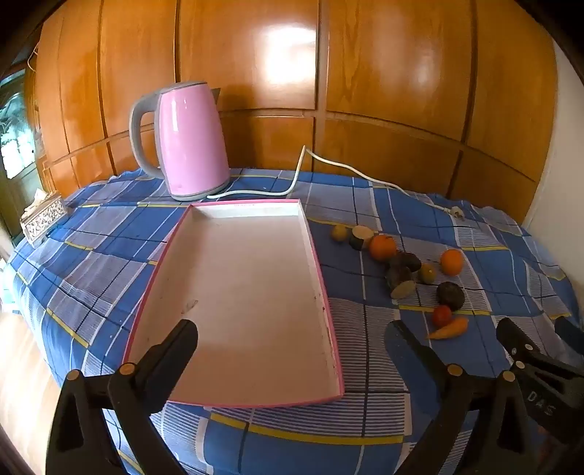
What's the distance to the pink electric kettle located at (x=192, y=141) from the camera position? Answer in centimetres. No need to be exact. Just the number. 35
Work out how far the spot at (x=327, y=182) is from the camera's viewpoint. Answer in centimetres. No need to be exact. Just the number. 48
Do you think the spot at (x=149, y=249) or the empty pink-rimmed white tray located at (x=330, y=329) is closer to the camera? empty pink-rimmed white tray located at (x=330, y=329)
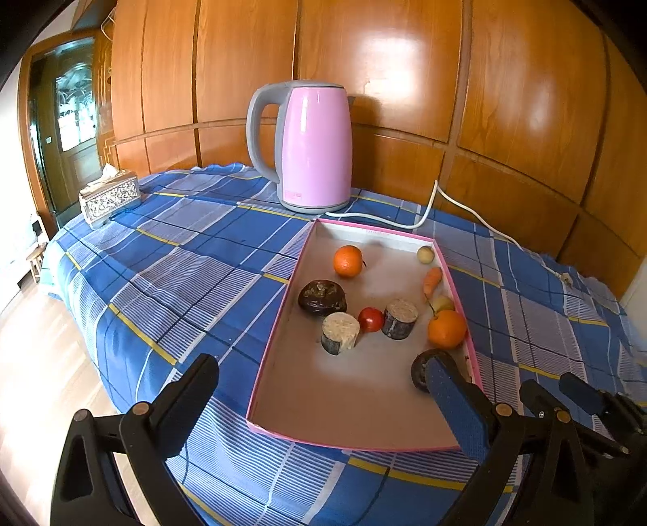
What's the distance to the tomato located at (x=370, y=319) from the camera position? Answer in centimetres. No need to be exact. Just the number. 23
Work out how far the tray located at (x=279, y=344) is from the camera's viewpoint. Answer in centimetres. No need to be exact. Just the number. 22
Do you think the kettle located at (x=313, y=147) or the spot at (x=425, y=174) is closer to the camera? kettle located at (x=313, y=147)
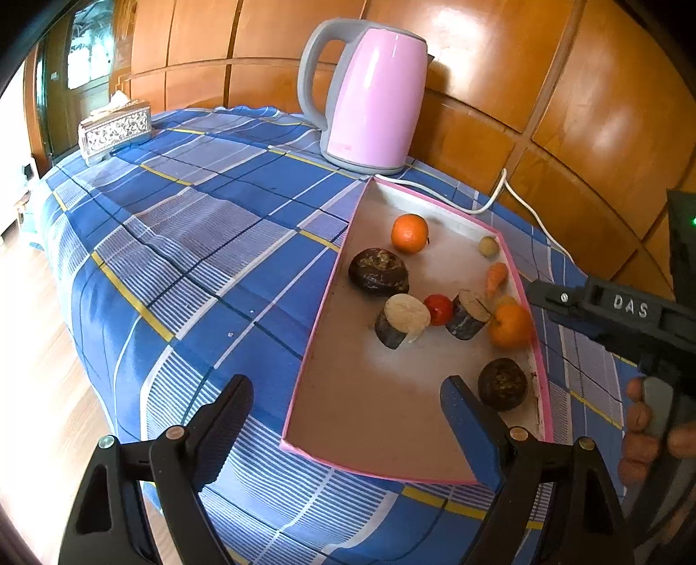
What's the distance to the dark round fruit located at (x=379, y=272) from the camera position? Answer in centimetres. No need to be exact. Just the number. 20
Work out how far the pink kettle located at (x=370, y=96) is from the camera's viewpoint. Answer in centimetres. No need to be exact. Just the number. 28
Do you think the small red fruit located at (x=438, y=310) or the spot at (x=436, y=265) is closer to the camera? small red fruit located at (x=438, y=310)
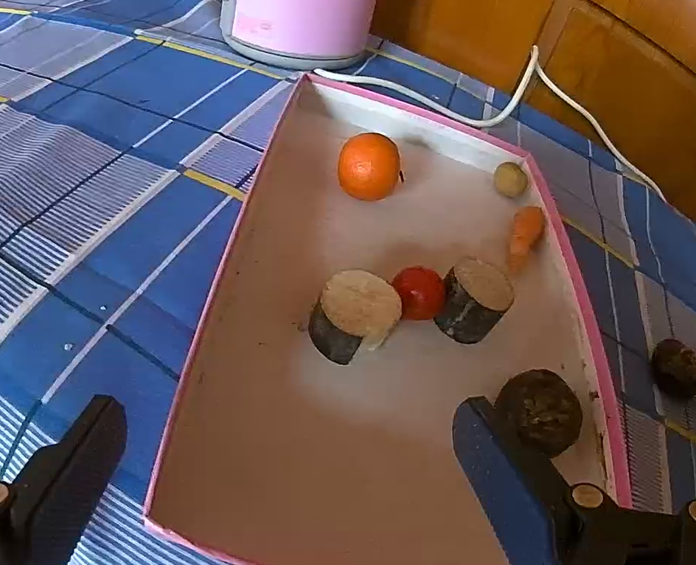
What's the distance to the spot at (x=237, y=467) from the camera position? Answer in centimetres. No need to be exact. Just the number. 15
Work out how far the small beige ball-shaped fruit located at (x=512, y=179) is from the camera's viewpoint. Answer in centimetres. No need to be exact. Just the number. 31
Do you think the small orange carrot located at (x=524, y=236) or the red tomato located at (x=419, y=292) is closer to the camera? red tomato
